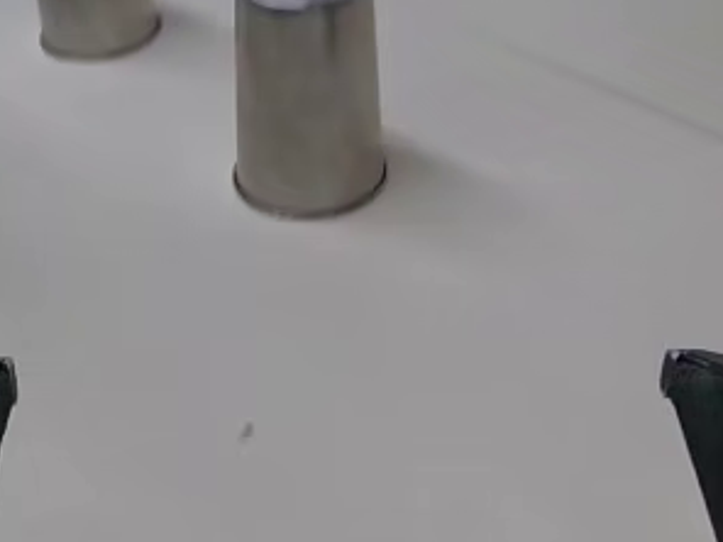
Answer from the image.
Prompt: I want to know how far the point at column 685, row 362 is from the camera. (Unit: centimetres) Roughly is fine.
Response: 11 cm

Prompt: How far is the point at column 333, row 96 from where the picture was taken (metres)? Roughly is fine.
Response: 0.31 m

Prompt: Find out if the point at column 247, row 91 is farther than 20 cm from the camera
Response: yes

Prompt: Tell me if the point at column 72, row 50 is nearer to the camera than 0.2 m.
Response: no

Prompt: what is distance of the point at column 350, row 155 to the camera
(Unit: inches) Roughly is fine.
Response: 13 in

